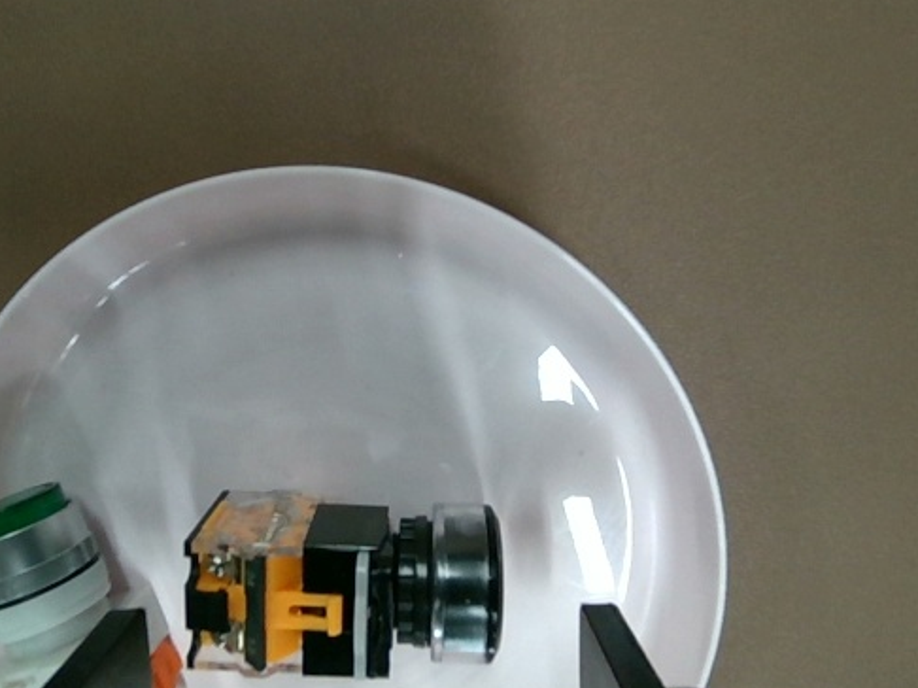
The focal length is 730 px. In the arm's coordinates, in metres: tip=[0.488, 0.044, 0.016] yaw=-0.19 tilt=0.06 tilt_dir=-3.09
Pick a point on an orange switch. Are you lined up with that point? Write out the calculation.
Orange switch: at (342, 586)
Spot straight below the gripper: (364, 618)
Offset right in the picture: about -0.003 m
Offset up in the picture: about 0.014 m
Picture right, in the arm's axes = (cos(yaw), sin(yaw)) = (cos(-0.19), sin(-0.19)) = (0.982, -0.189)
Picture up, in the arm's axes = (-sin(yaw), cos(yaw)) = (0.189, 0.982)
Move = offset right * picture right + offset up * picture up = -0.003 * (0.982, -0.189) + 0.014 * (0.189, 0.982) = (0.000, 0.014) m
Target = tip + move = (0.488, 0.044) + (0.000, 0.014) = (0.488, 0.058) m
Length of the move = sqrt(0.000^2 + 0.014^2) = 0.014 m
Lined up (within 0.02 m)? 0.014 < 0.02, so yes
